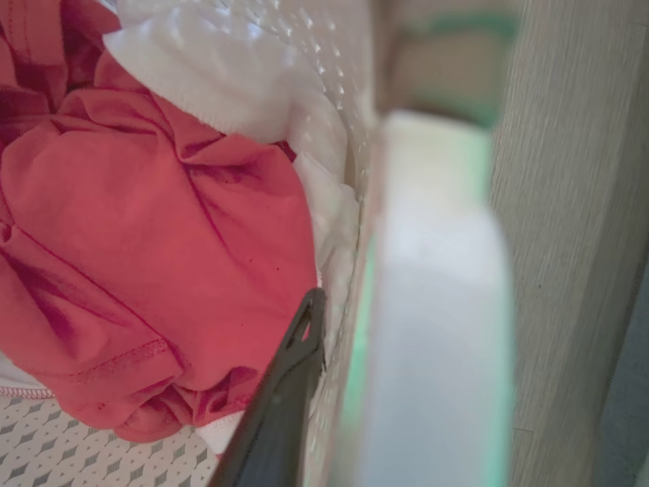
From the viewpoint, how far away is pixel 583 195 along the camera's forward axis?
9.15 inches

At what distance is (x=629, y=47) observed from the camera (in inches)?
8.82

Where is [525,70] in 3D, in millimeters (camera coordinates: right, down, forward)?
(149, -128, 239)

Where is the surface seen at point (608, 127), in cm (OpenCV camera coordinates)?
(20.5, -8.4, 22.8)

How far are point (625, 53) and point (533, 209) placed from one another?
13.0cm

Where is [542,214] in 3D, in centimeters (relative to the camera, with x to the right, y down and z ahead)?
(16.0, -2.1, 23.8)

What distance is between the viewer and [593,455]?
227mm

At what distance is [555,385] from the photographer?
0.777 ft

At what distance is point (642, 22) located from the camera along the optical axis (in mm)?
222

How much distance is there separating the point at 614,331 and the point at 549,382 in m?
0.06

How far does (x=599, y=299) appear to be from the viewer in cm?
23.1

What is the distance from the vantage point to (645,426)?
16.2cm

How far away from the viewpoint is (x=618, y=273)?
0.23 metres

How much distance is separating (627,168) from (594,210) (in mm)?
37

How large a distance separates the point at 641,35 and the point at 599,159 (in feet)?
0.31

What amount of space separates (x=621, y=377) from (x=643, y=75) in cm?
21.3

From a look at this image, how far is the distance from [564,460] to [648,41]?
313 mm

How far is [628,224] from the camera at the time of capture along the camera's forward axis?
226mm
